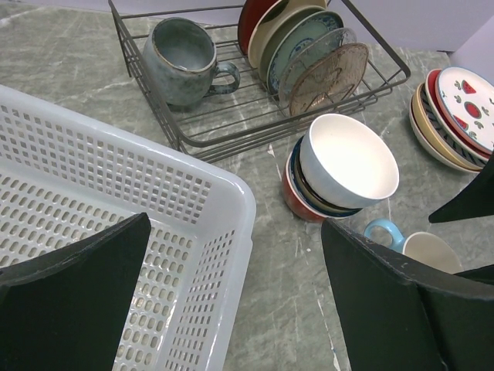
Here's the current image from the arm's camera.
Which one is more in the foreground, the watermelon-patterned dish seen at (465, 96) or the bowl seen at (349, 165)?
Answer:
the bowl
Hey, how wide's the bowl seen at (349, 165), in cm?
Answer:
~11.1 cm
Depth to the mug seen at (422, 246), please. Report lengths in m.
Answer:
~0.366 m
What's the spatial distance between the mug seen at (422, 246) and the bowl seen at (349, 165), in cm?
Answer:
~13.4 cm
